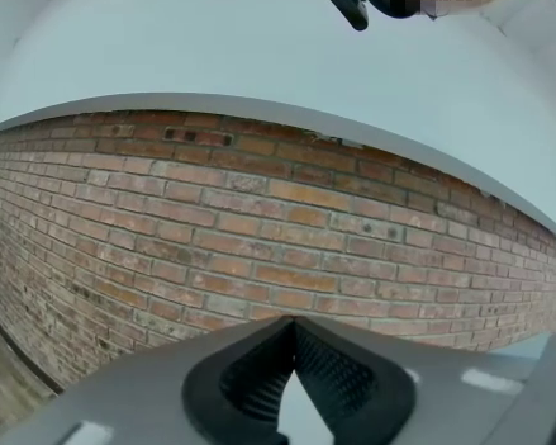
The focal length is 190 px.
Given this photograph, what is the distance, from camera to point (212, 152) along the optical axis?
1.680 ft

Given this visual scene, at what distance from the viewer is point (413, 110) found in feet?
1.211

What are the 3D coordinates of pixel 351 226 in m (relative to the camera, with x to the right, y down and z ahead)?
(0.201, 0.010, 0.499)

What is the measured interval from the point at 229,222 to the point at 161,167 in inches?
10.56

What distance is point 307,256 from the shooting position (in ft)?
1.625

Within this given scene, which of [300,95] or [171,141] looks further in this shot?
[171,141]

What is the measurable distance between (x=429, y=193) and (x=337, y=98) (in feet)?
1.377

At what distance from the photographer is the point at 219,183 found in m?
0.508

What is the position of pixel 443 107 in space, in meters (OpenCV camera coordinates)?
(0.451, -0.326, 0.369)

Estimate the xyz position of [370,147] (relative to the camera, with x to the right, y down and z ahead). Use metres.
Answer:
(0.271, -0.225, 0.507)

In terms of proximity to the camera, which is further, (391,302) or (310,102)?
(391,302)

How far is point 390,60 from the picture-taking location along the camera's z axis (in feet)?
1.230

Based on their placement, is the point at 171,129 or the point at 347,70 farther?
the point at 171,129

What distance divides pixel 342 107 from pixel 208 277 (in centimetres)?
53.5

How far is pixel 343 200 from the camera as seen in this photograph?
1.647ft

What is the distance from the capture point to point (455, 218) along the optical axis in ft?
1.625

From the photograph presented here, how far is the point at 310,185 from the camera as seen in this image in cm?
50.6

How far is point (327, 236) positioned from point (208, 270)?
1.094ft

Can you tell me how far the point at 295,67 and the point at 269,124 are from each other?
17.3 cm

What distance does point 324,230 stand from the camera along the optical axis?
0.499 m

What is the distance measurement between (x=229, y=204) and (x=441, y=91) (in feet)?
2.258
